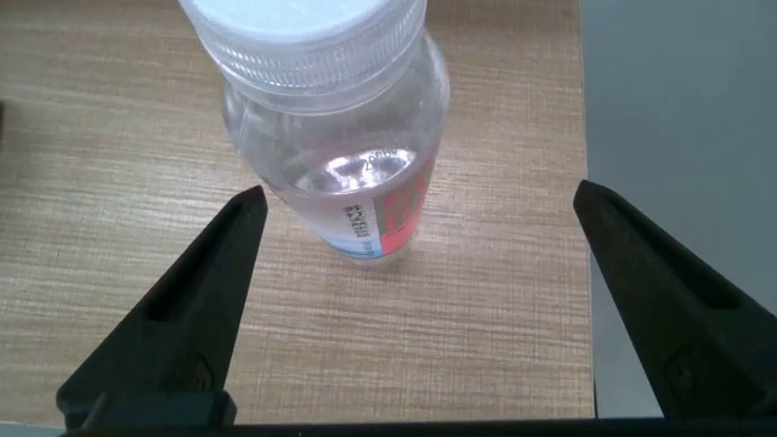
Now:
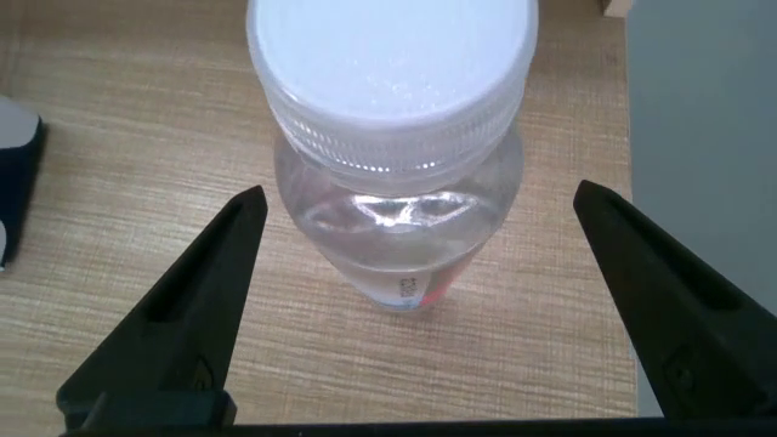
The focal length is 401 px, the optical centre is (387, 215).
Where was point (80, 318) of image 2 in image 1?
[57, 292]
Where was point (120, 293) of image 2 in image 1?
[95, 265]
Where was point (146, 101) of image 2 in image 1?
[103, 73]
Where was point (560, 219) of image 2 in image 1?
[519, 169]
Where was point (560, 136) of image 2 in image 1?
[518, 90]
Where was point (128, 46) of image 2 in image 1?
[78, 16]
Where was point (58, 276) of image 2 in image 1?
[30, 252]
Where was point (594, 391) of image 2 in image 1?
[552, 326]
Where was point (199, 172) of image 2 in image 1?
[165, 143]
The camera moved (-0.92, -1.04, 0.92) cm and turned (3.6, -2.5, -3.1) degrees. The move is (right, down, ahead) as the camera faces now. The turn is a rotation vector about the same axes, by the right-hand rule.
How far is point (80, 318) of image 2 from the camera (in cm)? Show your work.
Match in image 1: (57, 292)
Lens distortion: small
Corrected for the turn = (57, 292) rotated by (-3.6, 2.5, 3.1) degrees = (77, 298)
Parallax in y = 298 - 318 = -20 px
Pixels from centre = 298 - 215 = 83 px
Depth = (focal length * move down - pixels from centre * move ahead) / parallax = (401 * (-1.04) - 83 * 0.92) / (-20) = (-417.04 - 76.36) / (-20) = -493.4 / (-20) = 24.7 cm
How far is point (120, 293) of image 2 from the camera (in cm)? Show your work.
Match in image 1: (95, 265)
Lens distortion: small
Corrected for the turn = (95, 265) rotated by (-3.6, 2.5, 3.1) degrees = (116, 274)
Parallax in y = 274 - 293 = -19 px
Pixels from centre = 274 - 215 = 59 px
Depth = (focal length * move down - pixels from centre * move ahead) / parallax = (401 * (-1.04) - 59 * 0.92) / (-19) = (-417.04 - 54.28) / (-19) = -471.32 / (-19) = 24.8 cm
